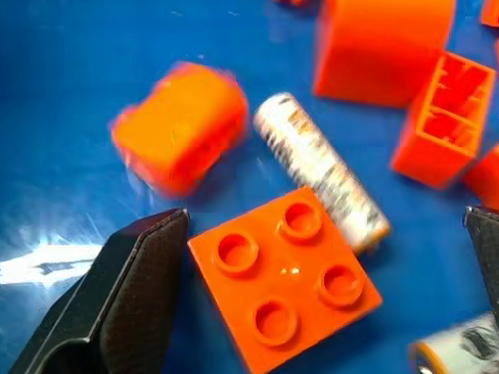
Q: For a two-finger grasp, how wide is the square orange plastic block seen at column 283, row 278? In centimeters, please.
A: 3.2
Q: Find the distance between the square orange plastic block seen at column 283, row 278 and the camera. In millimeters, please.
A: 87
